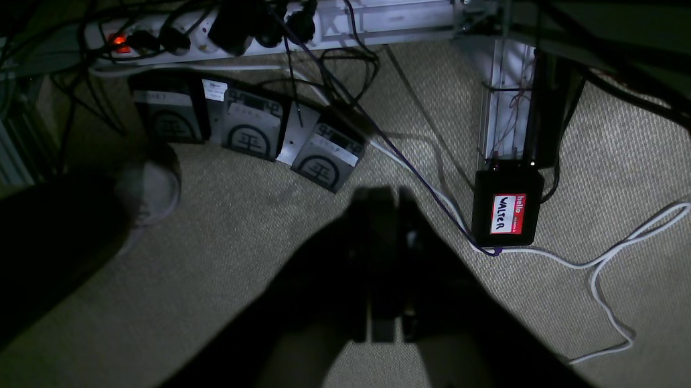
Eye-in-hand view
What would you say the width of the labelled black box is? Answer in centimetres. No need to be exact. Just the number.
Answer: 10
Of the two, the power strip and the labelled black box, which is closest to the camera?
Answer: power strip
